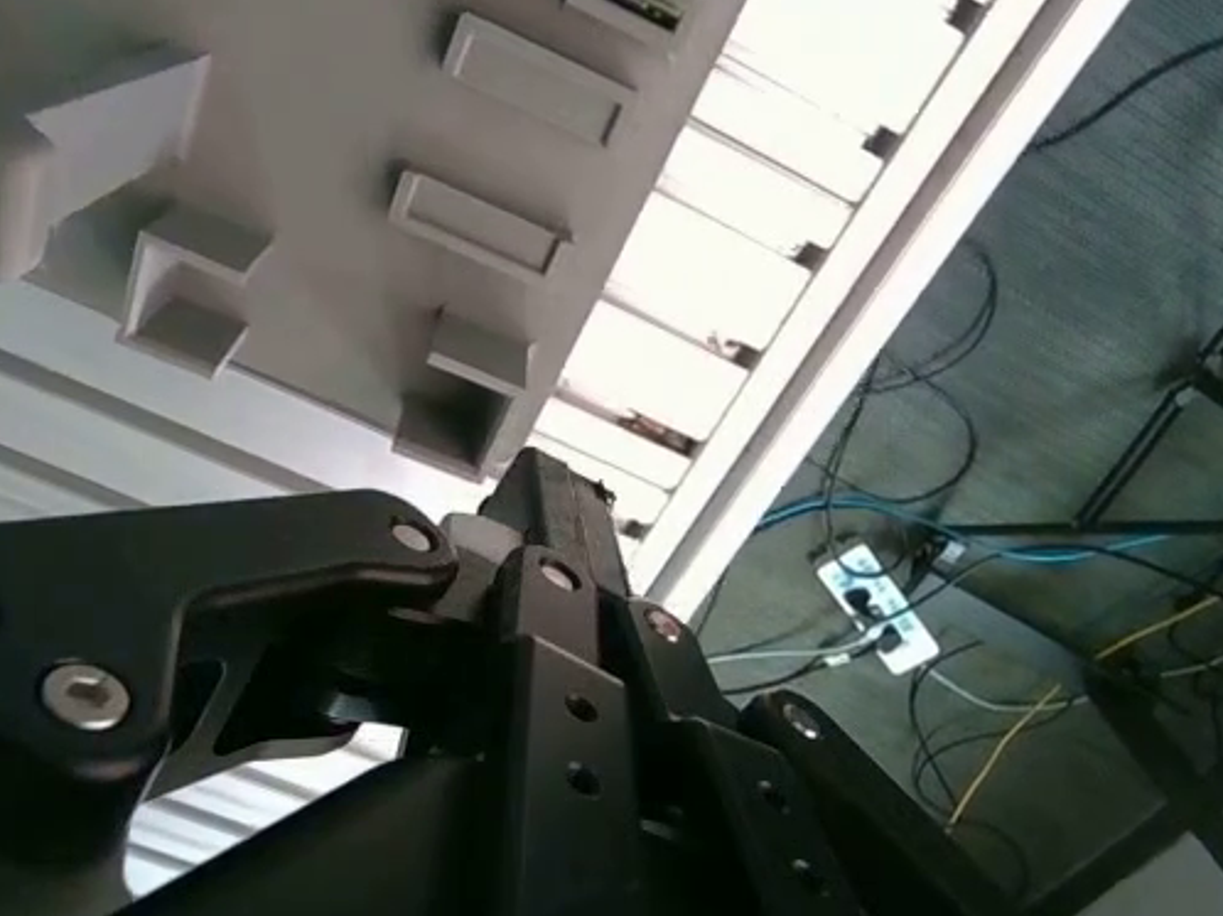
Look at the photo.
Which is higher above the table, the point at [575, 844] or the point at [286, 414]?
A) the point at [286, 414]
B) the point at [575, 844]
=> B) the point at [575, 844]
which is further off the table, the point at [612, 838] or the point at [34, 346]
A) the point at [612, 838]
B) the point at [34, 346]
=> A) the point at [612, 838]
